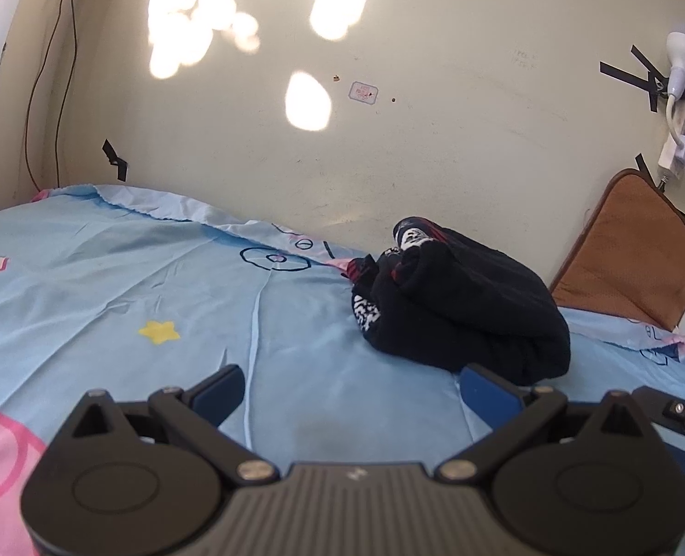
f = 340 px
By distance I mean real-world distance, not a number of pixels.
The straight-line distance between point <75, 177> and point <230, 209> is 32.4 centimetres.
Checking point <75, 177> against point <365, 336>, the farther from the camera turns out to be point <75, 177>.
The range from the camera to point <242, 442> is 14.8 centimetres.
